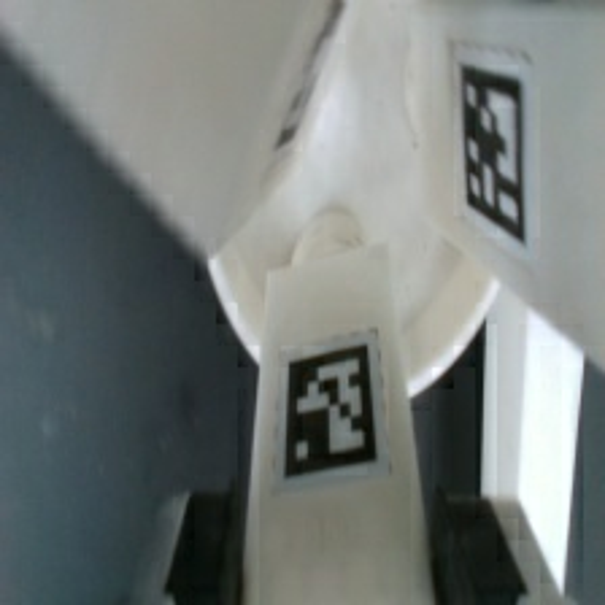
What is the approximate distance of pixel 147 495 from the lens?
18.5 cm

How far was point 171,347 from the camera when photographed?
16.9 centimetres

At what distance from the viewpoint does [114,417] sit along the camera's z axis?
17.6 cm

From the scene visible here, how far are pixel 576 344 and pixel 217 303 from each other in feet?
0.399

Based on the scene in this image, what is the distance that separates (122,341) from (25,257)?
0.124ft

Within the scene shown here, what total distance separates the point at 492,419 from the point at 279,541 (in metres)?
0.125

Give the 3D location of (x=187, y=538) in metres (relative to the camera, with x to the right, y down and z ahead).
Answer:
(-0.019, 0.022, 0.069)

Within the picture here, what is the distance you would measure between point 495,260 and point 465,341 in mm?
43

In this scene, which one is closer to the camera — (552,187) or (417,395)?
(552,187)

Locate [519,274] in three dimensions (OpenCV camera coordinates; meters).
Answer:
(0.045, -0.003, 0.090)

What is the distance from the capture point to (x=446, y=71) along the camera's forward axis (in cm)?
10.5

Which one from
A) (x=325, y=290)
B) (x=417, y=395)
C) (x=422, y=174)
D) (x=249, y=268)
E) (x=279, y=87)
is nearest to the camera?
(x=279, y=87)

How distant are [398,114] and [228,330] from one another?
7.9 centimetres

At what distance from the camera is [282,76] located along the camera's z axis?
0.210ft

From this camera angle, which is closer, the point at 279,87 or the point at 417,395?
the point at 279,87

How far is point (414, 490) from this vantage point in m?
0.071

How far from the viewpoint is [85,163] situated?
152 mm

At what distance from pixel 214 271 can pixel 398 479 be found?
0.077 m

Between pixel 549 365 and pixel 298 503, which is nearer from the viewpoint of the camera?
pixel 298 503

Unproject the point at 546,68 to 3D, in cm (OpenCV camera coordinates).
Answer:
(4.2, -2.2, 7.5)

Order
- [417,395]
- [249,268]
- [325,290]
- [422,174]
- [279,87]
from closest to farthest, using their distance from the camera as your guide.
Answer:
1. [279,87]
2. [325,290]
3. [422,174]
4. [249,268]
5. [417,395]

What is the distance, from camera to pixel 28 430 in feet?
0.575

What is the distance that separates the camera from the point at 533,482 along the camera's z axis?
154mm
